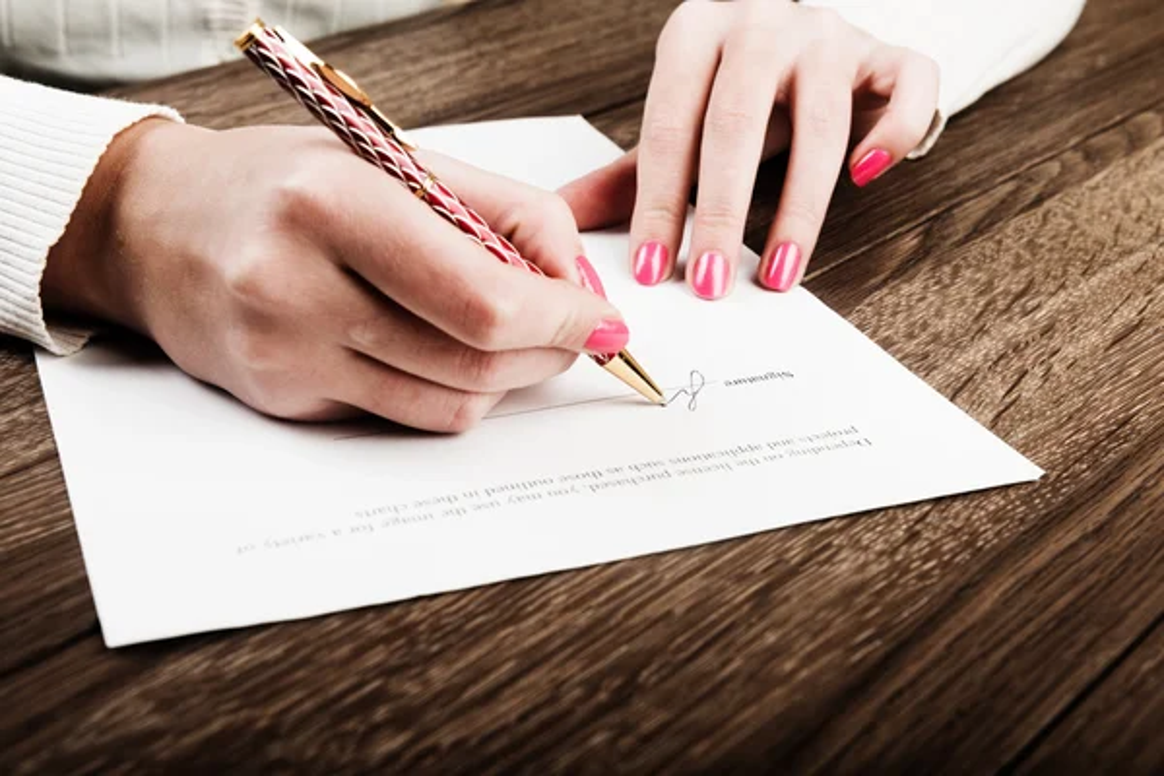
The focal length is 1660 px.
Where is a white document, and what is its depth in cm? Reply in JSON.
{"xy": [511, 476], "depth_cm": 36.4}
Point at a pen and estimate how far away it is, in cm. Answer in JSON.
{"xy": [394, 156], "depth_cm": 37.1}
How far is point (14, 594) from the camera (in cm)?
33.1
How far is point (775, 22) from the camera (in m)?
0.501
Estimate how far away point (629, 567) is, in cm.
34.3
